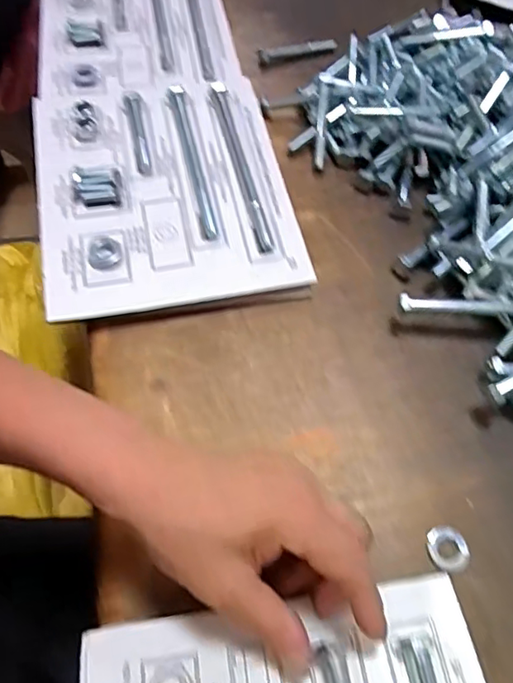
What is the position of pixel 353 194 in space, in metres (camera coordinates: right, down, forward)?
(0.083, -0.127, 0.482)

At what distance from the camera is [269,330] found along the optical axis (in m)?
0.41

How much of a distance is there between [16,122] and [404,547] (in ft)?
2.82

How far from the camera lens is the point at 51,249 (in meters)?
0.41

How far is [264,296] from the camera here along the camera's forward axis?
0.42 m

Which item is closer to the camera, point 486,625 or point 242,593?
point 242,593

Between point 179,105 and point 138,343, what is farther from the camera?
point 179,105

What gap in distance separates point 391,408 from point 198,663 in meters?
0.19

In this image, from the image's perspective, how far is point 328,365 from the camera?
1.304 feet

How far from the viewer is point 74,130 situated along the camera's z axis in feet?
1.52

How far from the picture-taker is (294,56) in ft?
1.87

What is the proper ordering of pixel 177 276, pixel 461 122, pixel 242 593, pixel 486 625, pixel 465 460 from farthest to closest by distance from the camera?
1. pixel 461 122
2. pixel 177 276
3. pixel 465 460
4. pixel 486 625
5. pixel 242 593

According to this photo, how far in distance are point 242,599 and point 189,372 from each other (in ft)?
0.54

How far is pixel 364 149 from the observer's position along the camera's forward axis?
0.49 meters

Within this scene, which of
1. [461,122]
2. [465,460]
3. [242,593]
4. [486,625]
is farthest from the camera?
[461,122]

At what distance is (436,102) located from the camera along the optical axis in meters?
0.47

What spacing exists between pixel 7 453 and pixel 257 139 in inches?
12.50

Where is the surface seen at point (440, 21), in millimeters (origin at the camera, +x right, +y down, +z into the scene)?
(184, -322, 555)

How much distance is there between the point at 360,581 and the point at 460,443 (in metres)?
0.14

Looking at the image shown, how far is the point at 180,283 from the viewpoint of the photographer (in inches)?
15.89

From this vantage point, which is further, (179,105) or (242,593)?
(179,105)

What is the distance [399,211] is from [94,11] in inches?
15.45

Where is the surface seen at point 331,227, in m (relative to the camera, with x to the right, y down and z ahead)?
(0.062, -0.096, 0.466)
